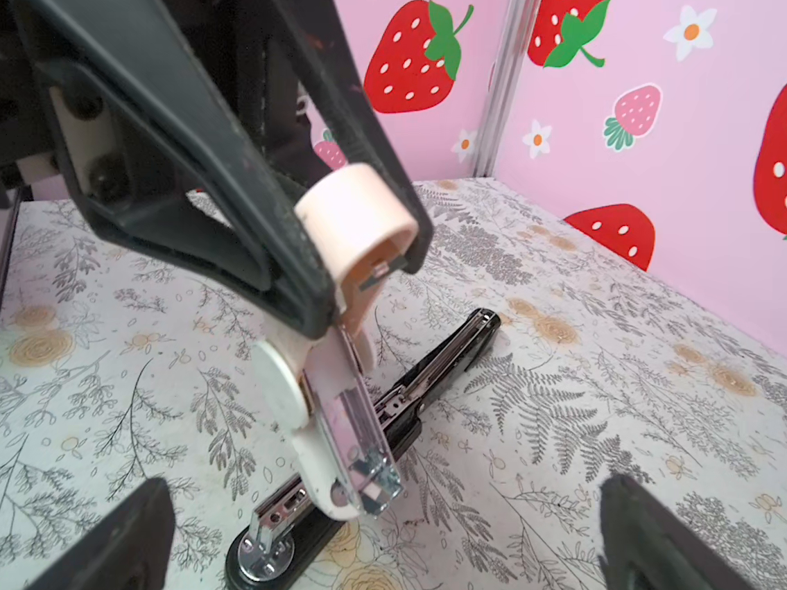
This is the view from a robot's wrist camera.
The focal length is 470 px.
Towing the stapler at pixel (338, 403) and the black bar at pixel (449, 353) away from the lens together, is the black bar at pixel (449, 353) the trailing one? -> No.
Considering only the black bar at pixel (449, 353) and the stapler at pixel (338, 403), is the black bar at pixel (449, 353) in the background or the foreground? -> The background.
